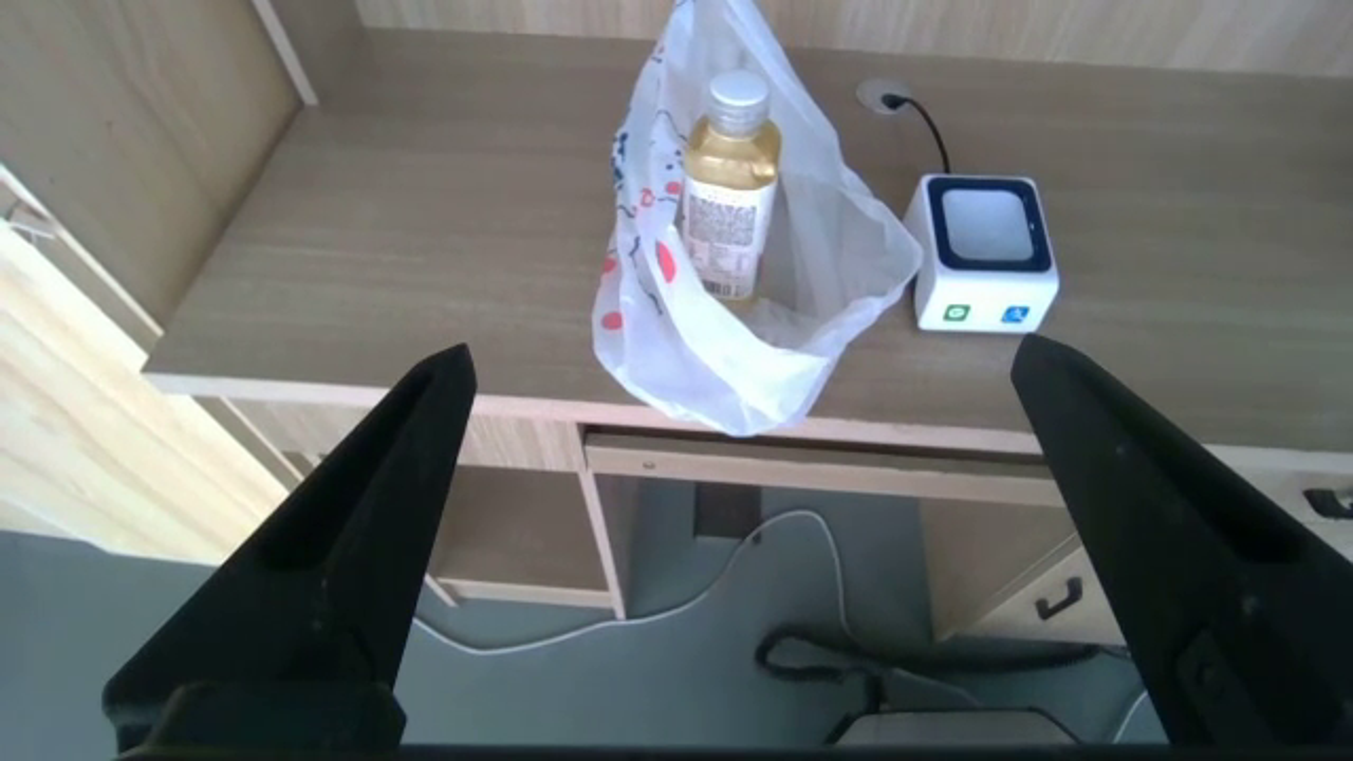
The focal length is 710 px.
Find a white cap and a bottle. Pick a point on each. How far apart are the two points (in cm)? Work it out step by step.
White cap: pixel (740, 91), depth ≈ 40.1 cm
Bottle: pixel (734, 136), depth ≈ 41.5 cm
Offset across the image ≈ 2.1 cm
Depth offset = 41.5 - 40.1 = 1.4 cm
Total distance = √(offset across the image² + depth offset²) = √(2.1² + 1.4²) = 2.5 cm
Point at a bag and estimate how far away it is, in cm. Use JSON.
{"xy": [730, 373], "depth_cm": 42.4}
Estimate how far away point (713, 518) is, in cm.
115.3
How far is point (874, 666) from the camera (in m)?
1.023
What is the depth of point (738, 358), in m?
0.412
